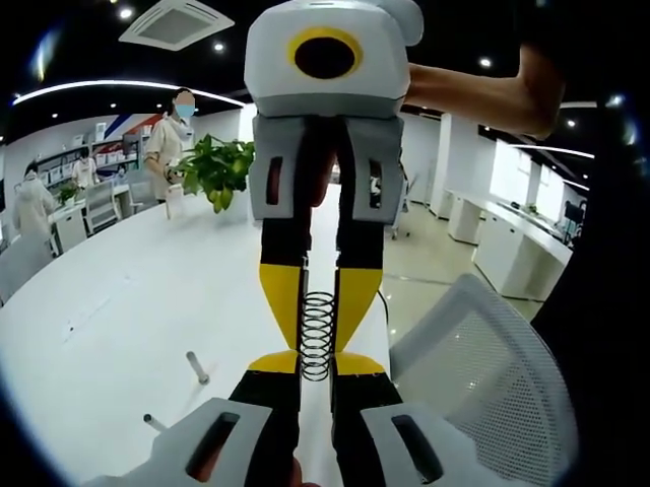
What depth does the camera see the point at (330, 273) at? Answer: Close to 49.3cm.
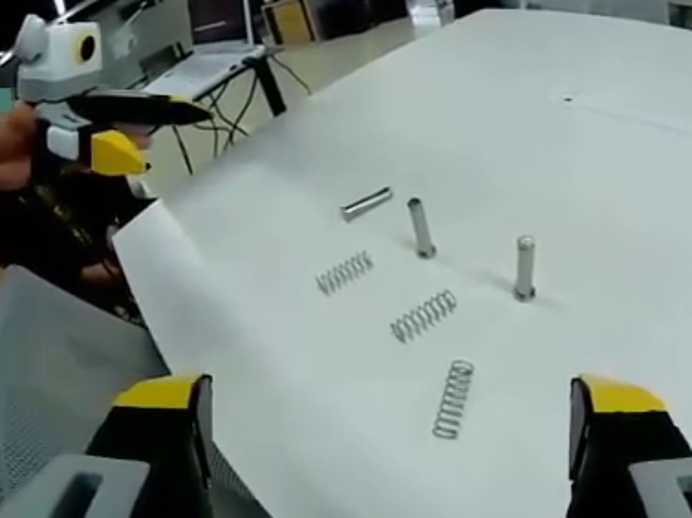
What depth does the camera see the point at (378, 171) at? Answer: Close to 46.3cm.
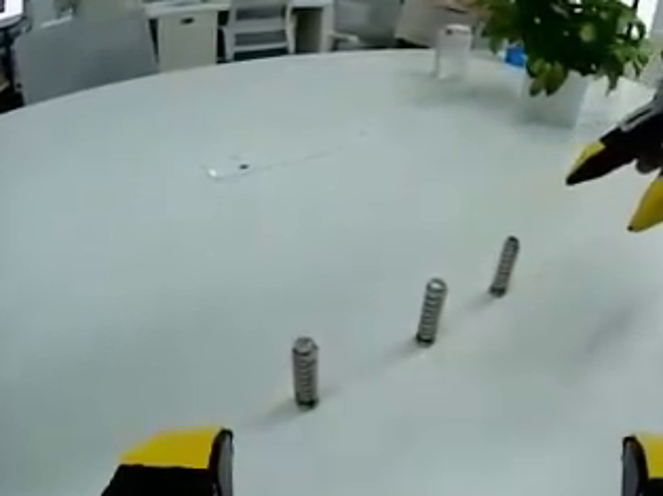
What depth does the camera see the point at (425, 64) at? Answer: Close to 120.0cm.
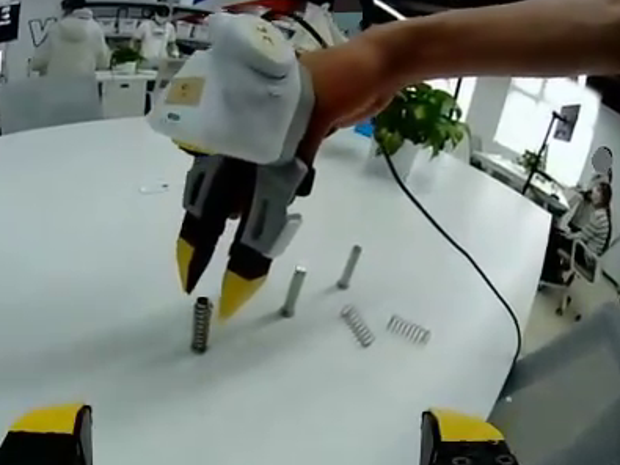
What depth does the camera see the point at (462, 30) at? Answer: Close to 18.7cm.
